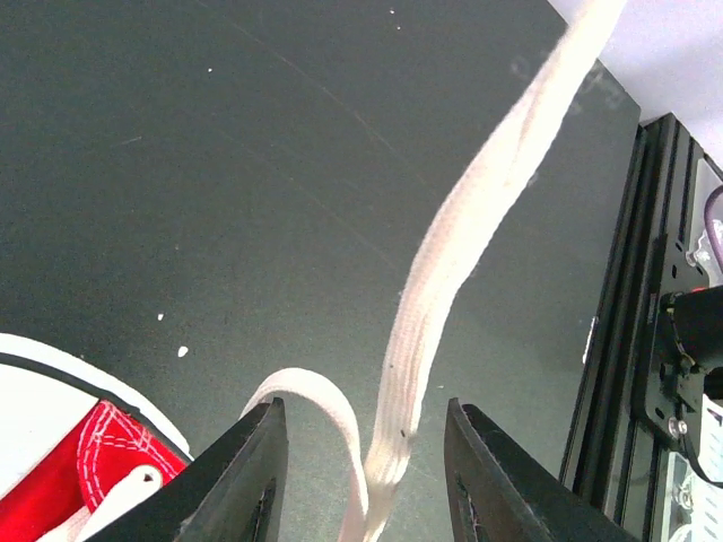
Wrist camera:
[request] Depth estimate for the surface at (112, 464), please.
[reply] 126 millimetres
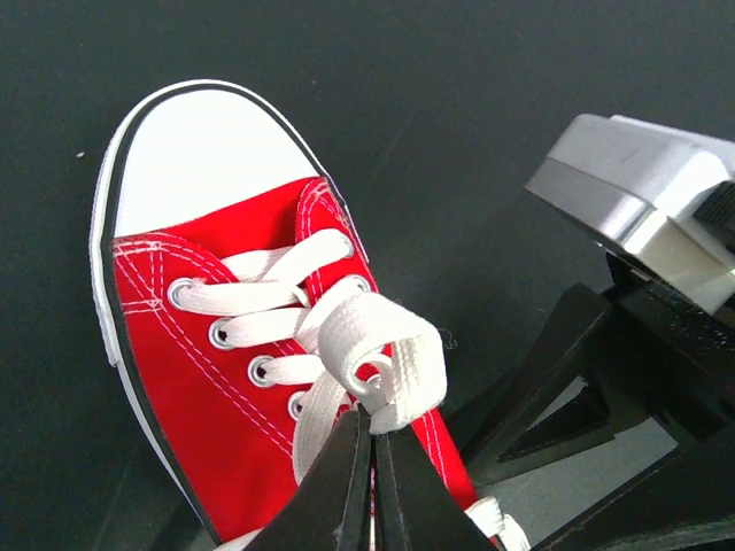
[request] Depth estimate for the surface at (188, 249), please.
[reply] 131 millimetres
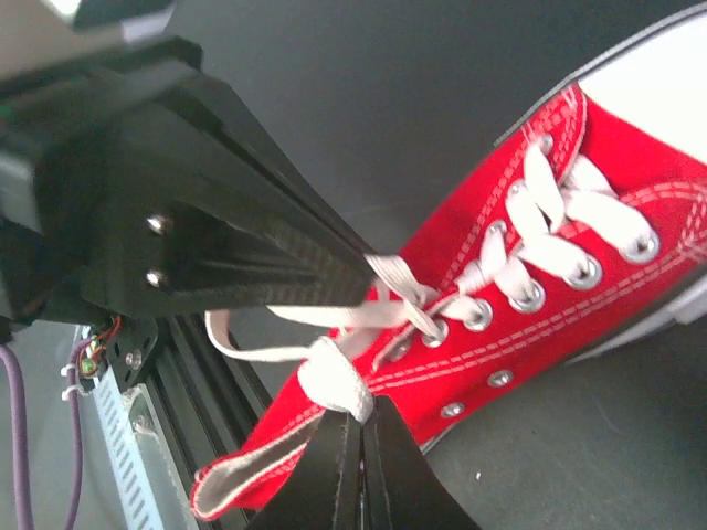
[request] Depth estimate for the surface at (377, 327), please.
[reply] 144 millimetres
